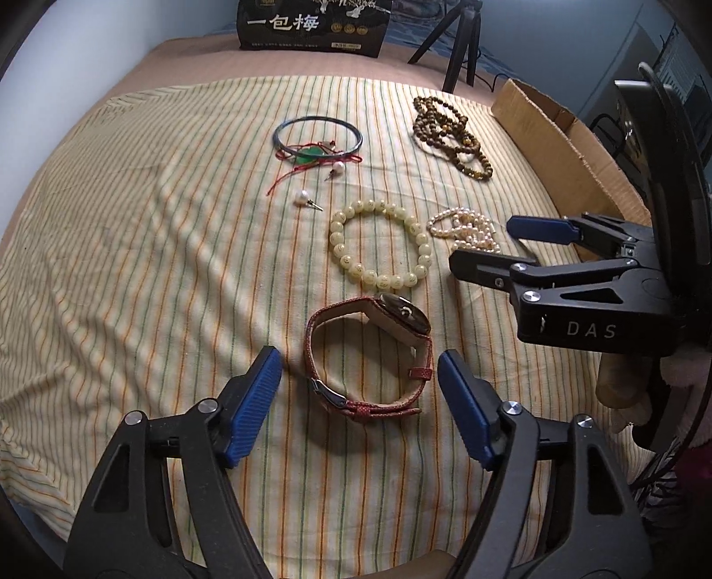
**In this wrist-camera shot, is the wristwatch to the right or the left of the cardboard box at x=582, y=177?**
left

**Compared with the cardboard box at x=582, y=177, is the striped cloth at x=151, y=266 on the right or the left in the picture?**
left

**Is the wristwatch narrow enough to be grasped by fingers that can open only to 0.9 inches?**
no

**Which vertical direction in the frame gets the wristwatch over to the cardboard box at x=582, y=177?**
up

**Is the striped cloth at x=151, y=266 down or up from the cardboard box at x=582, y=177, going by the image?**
down

